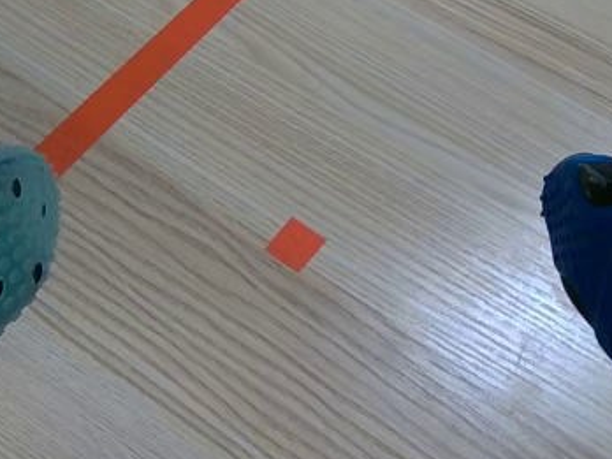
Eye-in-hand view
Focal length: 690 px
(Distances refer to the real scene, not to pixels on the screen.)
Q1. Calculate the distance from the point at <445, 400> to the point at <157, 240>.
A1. 14.2 cm

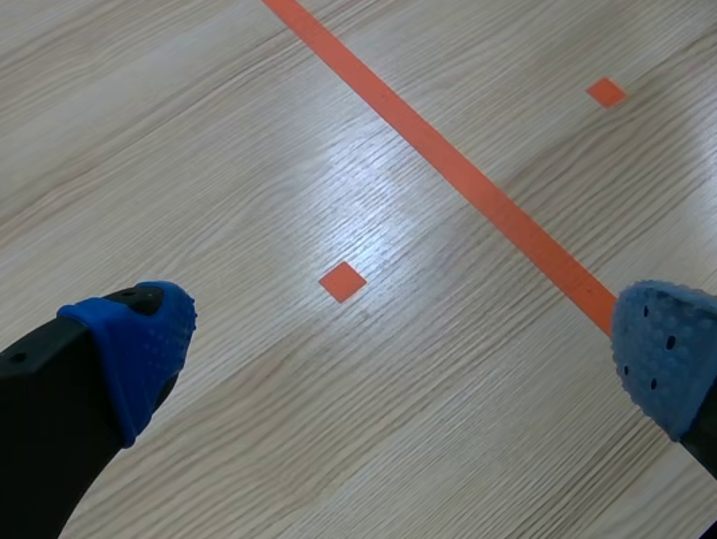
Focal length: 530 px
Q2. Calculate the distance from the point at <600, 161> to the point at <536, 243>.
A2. 7.3 cm

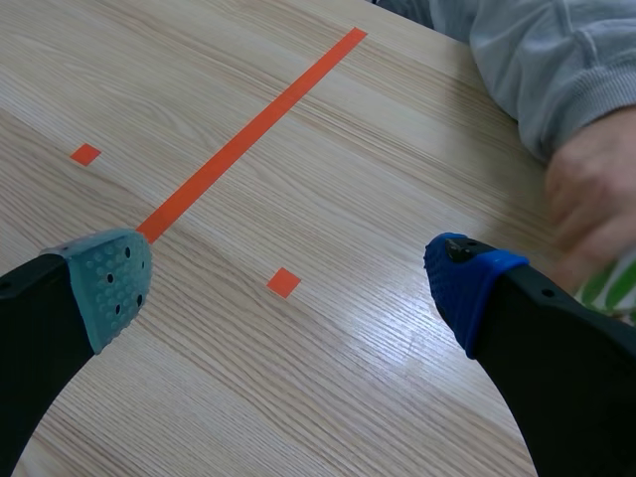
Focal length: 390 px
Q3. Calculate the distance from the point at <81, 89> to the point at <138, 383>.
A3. 30.3 cm

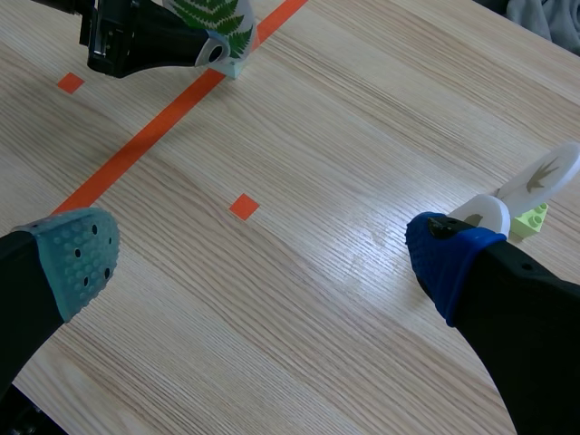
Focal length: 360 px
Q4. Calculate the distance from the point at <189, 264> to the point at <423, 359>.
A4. 20.8 cm

